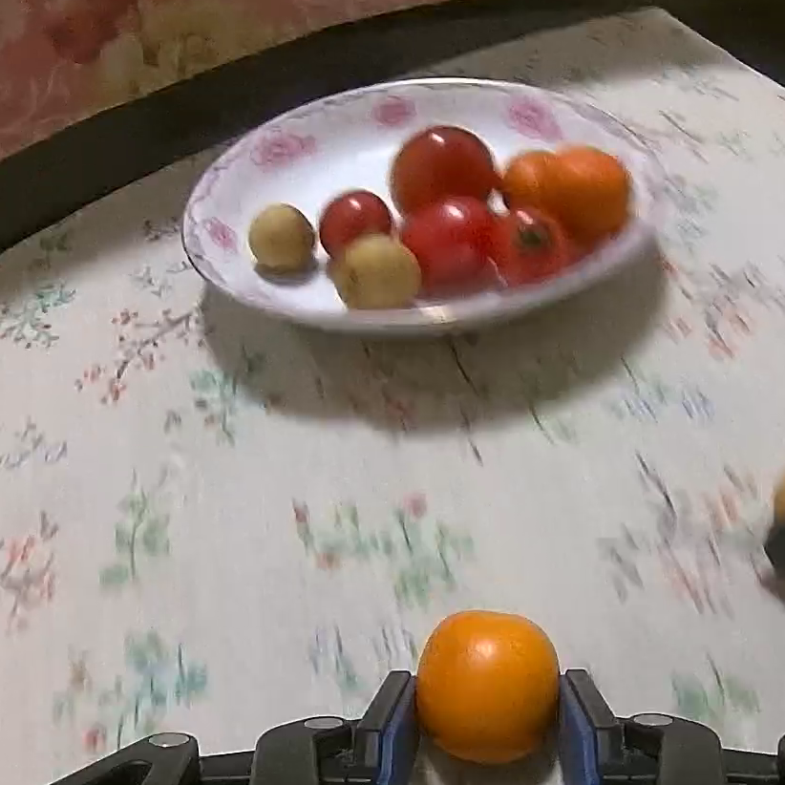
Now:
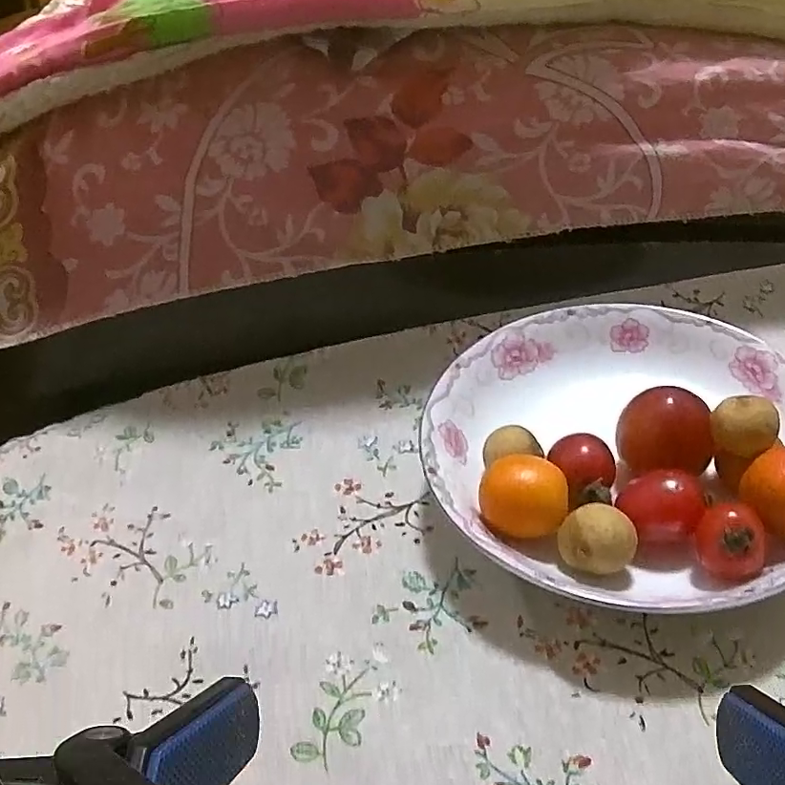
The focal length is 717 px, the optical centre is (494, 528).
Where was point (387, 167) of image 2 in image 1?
[122, 11]
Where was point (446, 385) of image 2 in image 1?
[206, 187]
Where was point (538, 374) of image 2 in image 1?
[302, 165]
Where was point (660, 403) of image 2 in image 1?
[430, 144]
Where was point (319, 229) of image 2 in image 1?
[62, 87]
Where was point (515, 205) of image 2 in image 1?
[256, 18]
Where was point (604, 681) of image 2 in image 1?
[424, 419]
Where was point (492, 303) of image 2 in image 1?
[249, 120]
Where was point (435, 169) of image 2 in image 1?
[170, 1]
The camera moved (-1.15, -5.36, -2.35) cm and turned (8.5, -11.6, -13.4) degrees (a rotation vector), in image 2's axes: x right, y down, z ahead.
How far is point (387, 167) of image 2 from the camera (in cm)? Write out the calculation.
In image 1: (122, 11)
Lens distortion: too large to triangulate
Estimated depth ~ 31.8 cm
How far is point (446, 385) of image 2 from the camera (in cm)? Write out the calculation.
In image 1: (206, 187)
Lens distortion: too large to triangulate
Estimated depth ~ 30.7 cm
